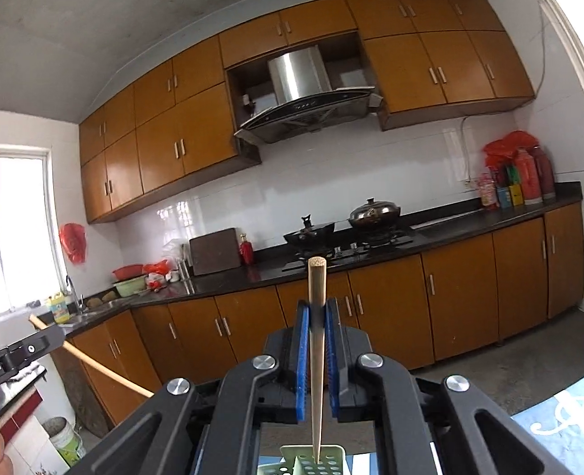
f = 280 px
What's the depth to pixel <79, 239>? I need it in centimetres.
Pixel <79, 239> sits about 178.5cm away.

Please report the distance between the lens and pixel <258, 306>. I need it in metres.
About 1.451m from the camera.

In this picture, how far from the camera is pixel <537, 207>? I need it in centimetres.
Its depth is about 111.3cm.

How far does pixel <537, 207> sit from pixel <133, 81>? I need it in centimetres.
Around 296.0cm.

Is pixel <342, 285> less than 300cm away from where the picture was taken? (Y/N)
Y

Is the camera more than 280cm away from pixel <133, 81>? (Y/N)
N

